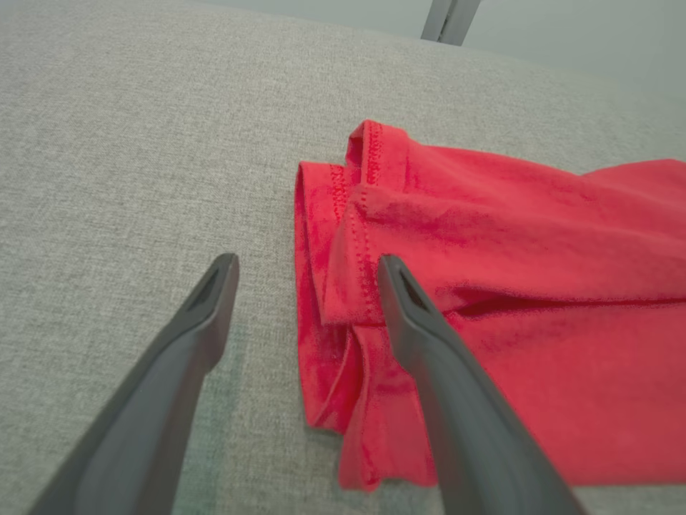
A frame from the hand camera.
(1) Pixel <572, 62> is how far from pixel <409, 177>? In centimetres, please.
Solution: Close to 71.7 centimetres.
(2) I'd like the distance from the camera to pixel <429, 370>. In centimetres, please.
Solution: Pixel <429, 370> sits about 7.6 centimetres away.
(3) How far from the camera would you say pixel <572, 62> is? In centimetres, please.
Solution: I'd estimate 65.4 centimetres.
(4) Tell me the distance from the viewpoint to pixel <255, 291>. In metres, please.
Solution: About 0.130 metres.
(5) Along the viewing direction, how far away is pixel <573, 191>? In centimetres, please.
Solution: It's 17.5 centimetres away.
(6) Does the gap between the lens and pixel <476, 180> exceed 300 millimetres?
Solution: No
